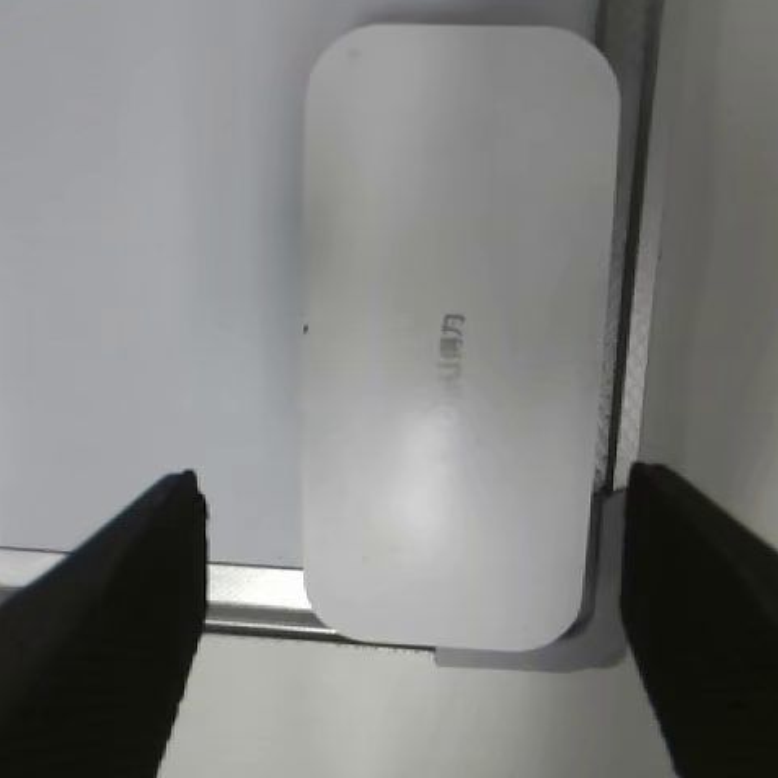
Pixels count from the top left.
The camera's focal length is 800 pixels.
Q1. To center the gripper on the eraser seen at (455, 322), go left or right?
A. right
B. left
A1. A

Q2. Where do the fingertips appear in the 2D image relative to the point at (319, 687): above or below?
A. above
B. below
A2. A

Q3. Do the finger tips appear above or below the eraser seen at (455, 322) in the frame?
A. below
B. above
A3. A

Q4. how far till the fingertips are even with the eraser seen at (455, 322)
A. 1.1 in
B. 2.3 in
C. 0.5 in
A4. B

